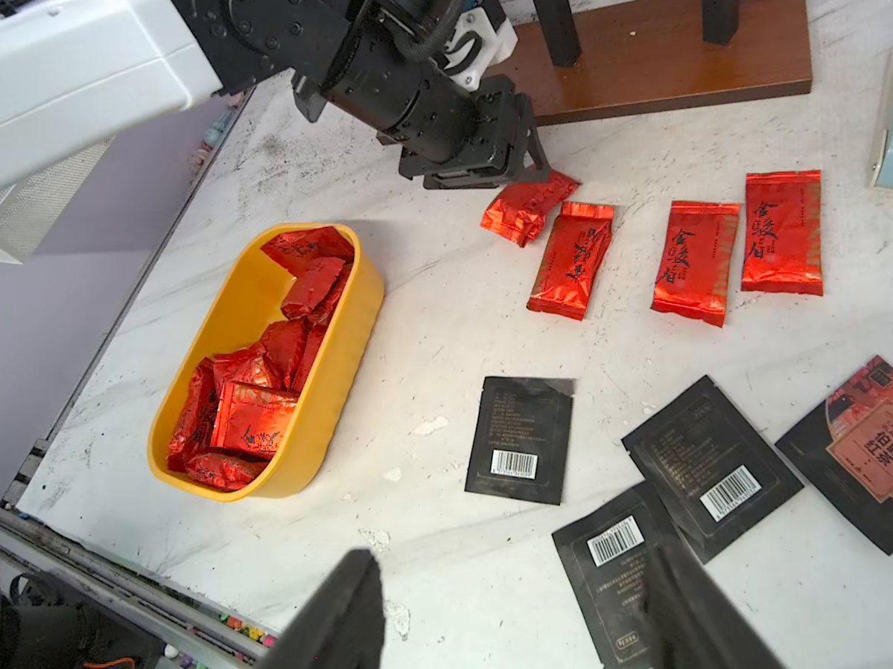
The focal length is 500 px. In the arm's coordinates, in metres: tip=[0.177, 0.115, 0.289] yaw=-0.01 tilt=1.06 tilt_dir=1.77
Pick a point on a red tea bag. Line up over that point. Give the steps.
Red tea bag: at (579, 239)
Spot straight below the gripper: (664, 609)
Error right in the image ≈ -0.031 m
Error up in the image ≈ 0.263 m
Image right, in the arm's axes = (cos(yaw), sin(yaw)) = (cos(-0.01), sin(-0.01)) = (1.000, -0.010)
Image up, in the arm's axes = (-sin(yaw), cos(yaw)) = (0.010, 1.000)
Move = error right * image right + error up * image up = -0.031 * (1.000, -0.010) + 0.263 * (0.010, 1.000) = (-0.028, 0.263) m
Goal = tip + move = (0.177, 0.115) + (-0.028, 0.263) = (0.149, 0.378) m
Length of the move = sqrt((-0.028)^2 + 0.263^2) = 0.264 m
Lined up to begin with (within 0.02 m)? 0.264 >= 0.02, so no
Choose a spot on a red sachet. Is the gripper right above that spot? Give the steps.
Red sachet: at (693, 273)
Spot straight below the gripper: (664, 609)
Error right in the image ≈ 0.057 m
Error up in the image ≈ 0.212 m
Image right, in the arm's axes = (cos(yaw), sin(yaw)) = (cos(-0.01), sin(-0.01)) = (1.000, -0.010)
Image up, in the arm's axes = (-sin(yaw), cos(yaw)) = (0.010, 1.000)
Move = error right * image right + error up * image up = 0.057 * (1.000, -0.010) + 0.212 * (0.010, 1.000) = (0.059, 0.211) m
Goal = tip + move = (0.177, 0.115) + (0.059, 0.211) = (0.236, 0.326) m
Length of the move = sqrt(0.059^2 + 0.211^2) = 0.219 m
Lined up (within 0.02 m)? 0.219 >= 0.02, so no
